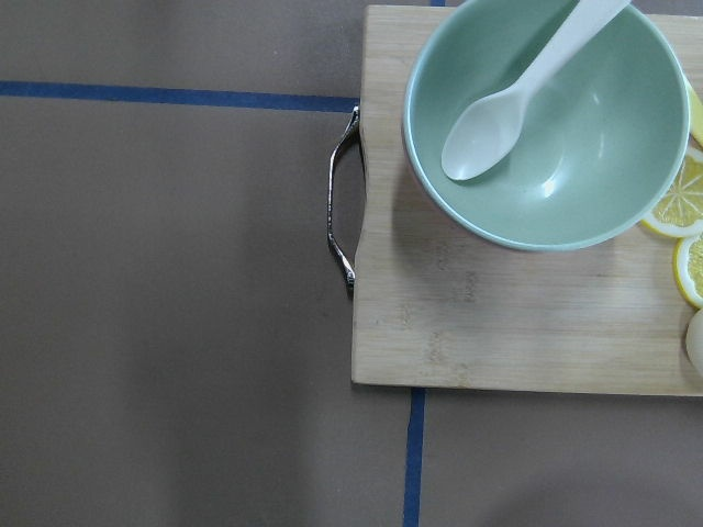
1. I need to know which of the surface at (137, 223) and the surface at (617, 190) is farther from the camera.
Looking at the surface at (137, 223) and the surface at (617, 190), the one further back is the surface at (137, 223).
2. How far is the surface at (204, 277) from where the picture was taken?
In this image, the depth of the surface at (204, 277) is roughly 33.0 centimetres.
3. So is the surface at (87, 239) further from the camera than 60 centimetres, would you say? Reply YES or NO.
NO.
